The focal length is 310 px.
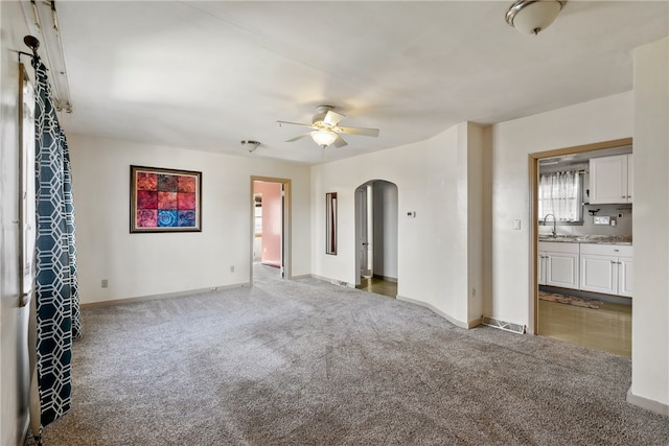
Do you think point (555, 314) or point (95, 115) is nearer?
point (95, 115)

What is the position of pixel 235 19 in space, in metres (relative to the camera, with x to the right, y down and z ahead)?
(-0.59, -1.22, 1.85)

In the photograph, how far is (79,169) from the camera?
450cm

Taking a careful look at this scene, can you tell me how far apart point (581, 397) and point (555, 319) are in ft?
6.79

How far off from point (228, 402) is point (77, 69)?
9.33 feet

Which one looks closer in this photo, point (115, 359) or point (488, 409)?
point (488, 409)

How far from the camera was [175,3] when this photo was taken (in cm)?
172

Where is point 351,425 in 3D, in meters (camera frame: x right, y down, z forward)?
(0.11, 1.31, 2.01)

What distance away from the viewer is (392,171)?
17.3 feet

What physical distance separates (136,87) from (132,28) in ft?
3.24

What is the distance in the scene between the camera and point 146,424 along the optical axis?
2.02 metres

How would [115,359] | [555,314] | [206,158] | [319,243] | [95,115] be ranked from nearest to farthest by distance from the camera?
[115,359] < [95,115] < [555,314] < [206,158] < [319,243]

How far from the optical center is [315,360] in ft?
9.55

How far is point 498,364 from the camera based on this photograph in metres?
2.85

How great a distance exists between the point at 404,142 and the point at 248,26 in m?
3.33

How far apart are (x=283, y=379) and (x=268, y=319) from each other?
1610 mm

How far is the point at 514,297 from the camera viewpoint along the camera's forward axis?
3672 millimetres

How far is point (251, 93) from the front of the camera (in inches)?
115

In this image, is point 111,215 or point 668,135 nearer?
point 668,135

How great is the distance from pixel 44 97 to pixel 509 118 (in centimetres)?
422

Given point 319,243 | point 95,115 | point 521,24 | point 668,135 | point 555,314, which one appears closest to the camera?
point 521,24

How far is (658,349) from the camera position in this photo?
218 centimetres

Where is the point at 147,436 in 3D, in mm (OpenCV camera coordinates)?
(-1153, 1318, 1918)
